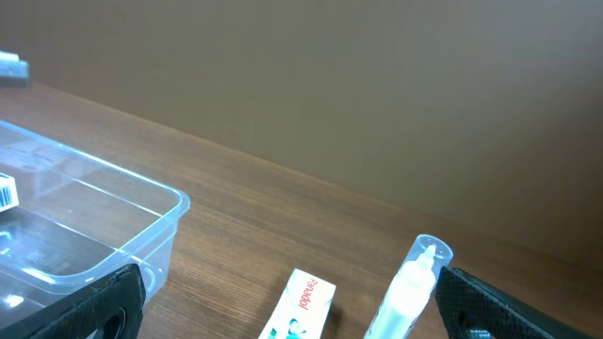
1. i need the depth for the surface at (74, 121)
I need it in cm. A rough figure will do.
About 59 centimetres.
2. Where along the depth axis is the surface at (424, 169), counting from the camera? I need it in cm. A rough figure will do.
About 59 centimetres.
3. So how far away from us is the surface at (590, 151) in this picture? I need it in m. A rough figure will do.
About 0.51 metres.
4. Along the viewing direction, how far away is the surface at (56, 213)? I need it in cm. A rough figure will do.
About 36 centimetres.
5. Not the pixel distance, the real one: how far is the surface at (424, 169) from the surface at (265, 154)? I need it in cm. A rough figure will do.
About 32 centimetres.
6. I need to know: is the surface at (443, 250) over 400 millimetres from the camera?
Nope.
